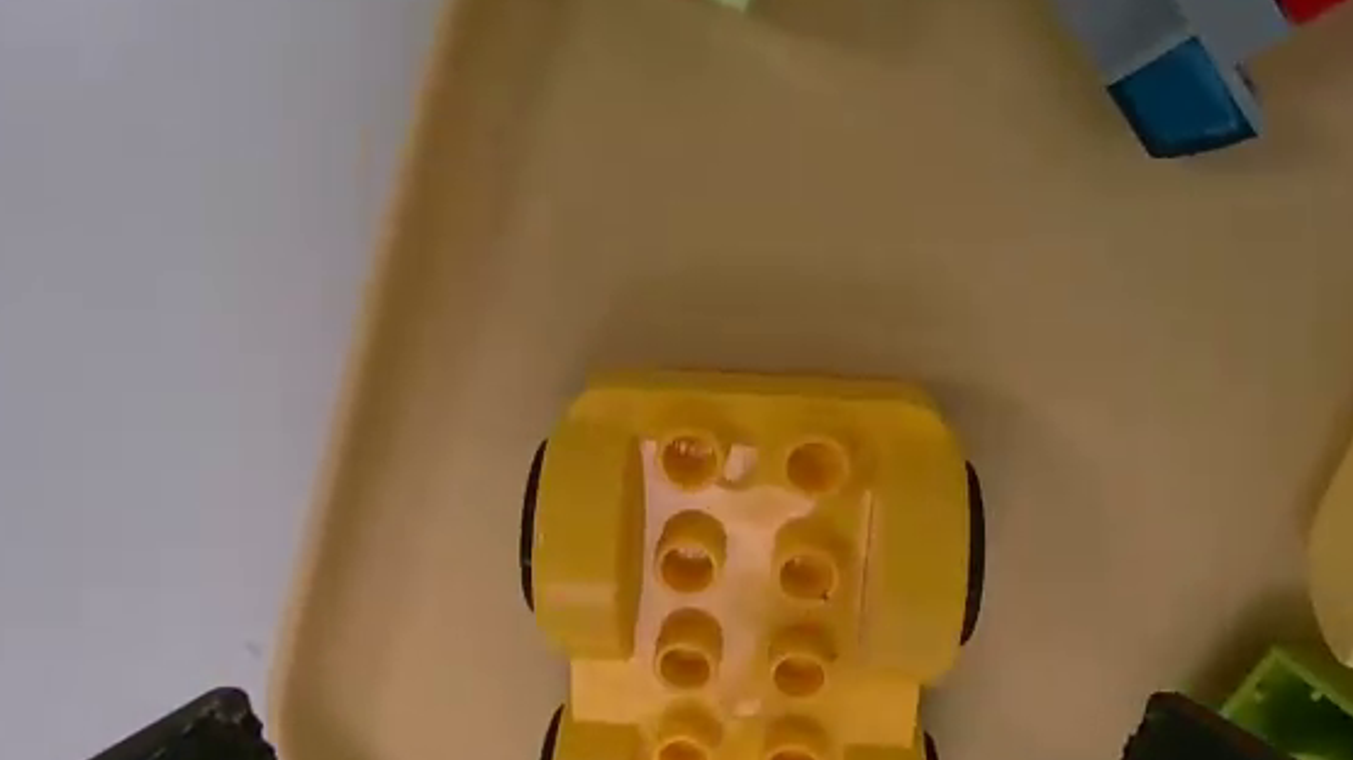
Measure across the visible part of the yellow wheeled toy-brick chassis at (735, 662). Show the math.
Real span ≈ 5.4 cm
Opposite edges: (564, 657), (946, 670)
Span in pixels = sqrt((946 - 564)^2 + (670 - 657)^2) = 382 px
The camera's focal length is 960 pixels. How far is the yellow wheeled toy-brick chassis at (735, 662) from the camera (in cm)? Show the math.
Depth = focal length * real span / span in pixels = 960 * 5.4 / 382 = 13.6 cm
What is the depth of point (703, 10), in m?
0.131
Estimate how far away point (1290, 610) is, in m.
0.152
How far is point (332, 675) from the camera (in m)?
0.172
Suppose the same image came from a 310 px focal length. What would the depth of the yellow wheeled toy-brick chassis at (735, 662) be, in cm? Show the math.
Depth = focal length * real span / span in pixels = 310 * 5.4 / 382 = 4.4 cm
